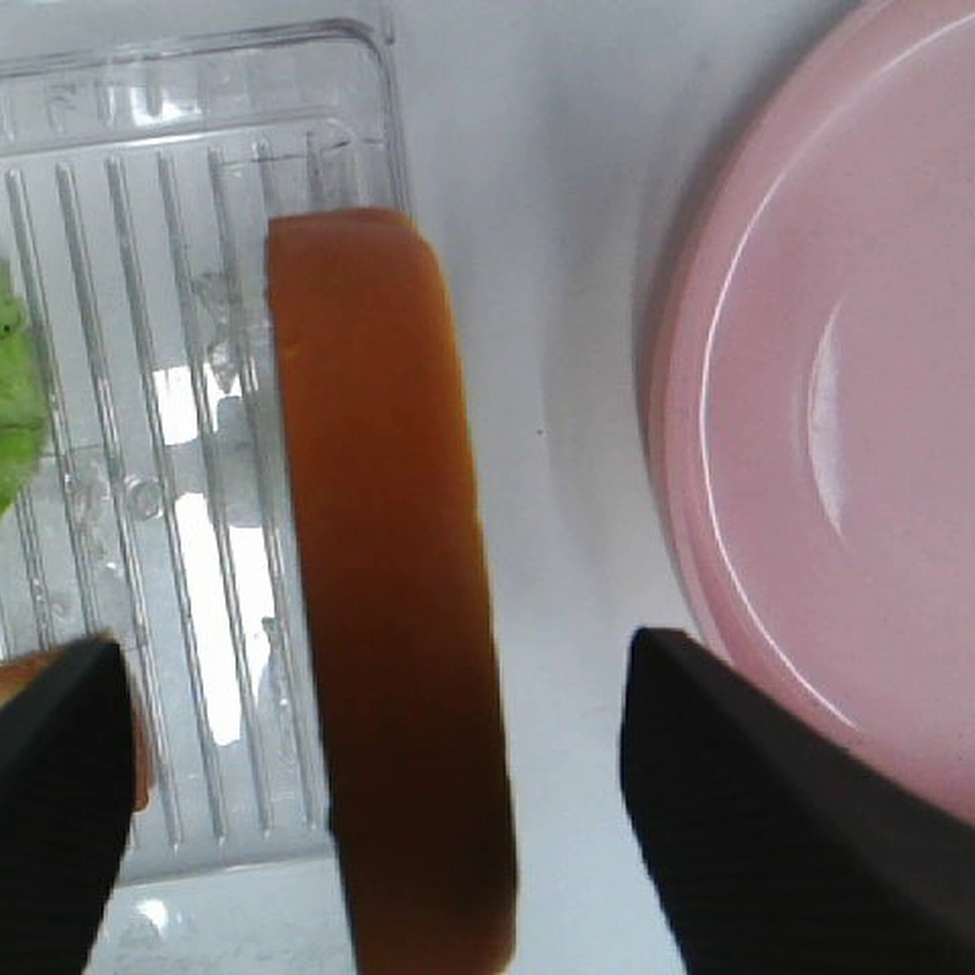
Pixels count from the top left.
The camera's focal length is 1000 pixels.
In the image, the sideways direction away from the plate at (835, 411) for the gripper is left.
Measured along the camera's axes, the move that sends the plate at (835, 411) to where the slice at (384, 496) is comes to 105 millimeters left, 12 millimeters down and 137 millimeters back.
